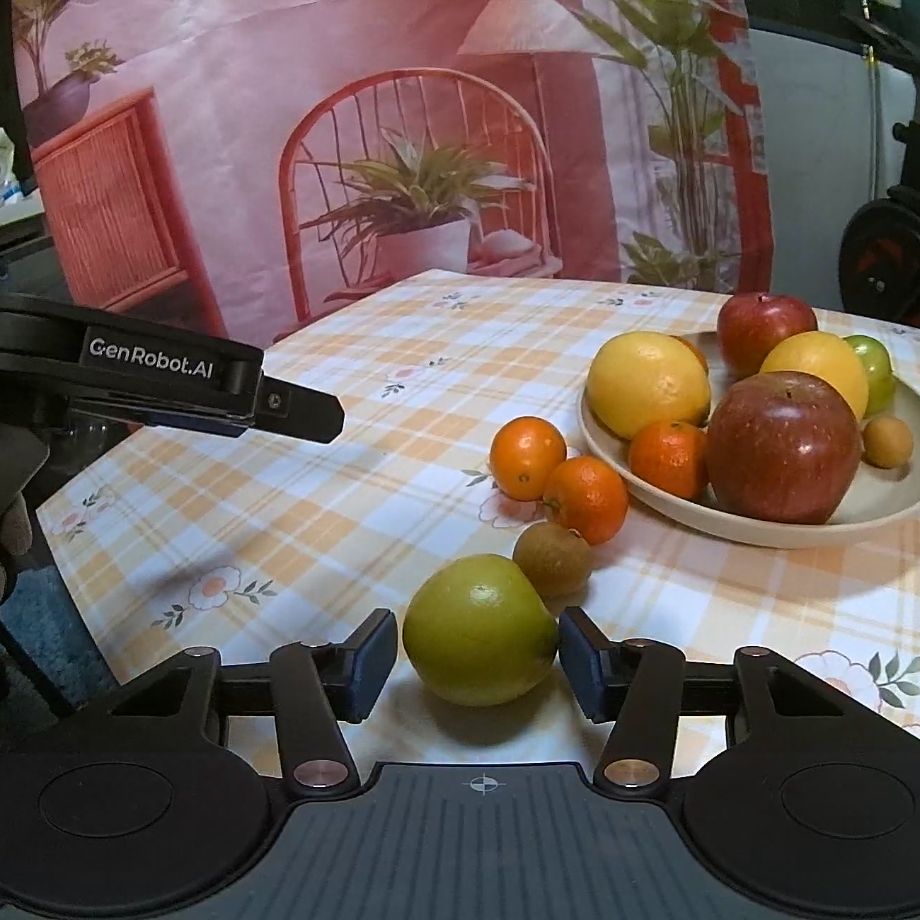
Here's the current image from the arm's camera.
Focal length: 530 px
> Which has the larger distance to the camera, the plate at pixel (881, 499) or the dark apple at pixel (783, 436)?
the plate
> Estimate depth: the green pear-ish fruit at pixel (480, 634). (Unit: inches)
5 in
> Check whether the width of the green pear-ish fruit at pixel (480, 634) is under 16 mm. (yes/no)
no
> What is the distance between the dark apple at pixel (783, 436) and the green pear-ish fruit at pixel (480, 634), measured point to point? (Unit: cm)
12 cm
